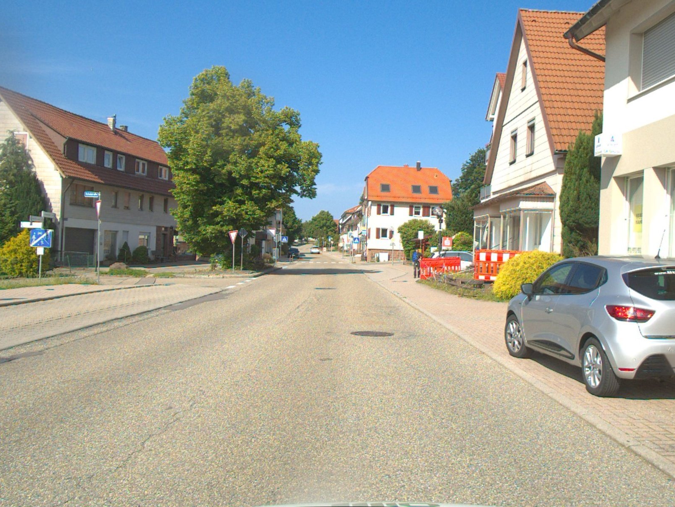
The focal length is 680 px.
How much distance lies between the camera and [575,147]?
2036cm

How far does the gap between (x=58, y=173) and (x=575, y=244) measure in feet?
113

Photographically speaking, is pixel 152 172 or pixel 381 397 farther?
pixel 152 172

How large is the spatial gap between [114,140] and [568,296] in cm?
5311

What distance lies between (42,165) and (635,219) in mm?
38398

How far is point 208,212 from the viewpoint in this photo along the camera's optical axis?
1586 inches

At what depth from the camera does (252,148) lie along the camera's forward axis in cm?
3987

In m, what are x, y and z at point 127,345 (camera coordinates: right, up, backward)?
(-3.37, -1.40, -10.97)

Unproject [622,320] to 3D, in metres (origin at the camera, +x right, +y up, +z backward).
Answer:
(2.92, -0.66, -6.94)

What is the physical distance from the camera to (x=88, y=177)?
45.8 m

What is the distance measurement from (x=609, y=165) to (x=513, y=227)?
12.4 metres

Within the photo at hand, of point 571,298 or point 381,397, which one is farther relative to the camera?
point 571,298

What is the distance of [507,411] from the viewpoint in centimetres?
671

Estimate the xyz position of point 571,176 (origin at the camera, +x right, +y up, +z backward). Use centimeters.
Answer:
(696, 219, -2017)

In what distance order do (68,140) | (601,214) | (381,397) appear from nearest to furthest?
(381,397) < (601,214) < (68,140)

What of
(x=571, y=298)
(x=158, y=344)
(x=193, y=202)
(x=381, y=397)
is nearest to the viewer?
(x=381, y=397)

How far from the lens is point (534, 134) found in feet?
86.1

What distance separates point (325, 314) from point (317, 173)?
27.2 meters

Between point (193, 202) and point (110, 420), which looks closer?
point (110, 420)

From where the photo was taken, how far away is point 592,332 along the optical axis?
7.52m

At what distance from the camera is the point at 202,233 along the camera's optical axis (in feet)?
137

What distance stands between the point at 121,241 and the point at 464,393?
155ft

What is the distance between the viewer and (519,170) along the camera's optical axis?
92.1ft
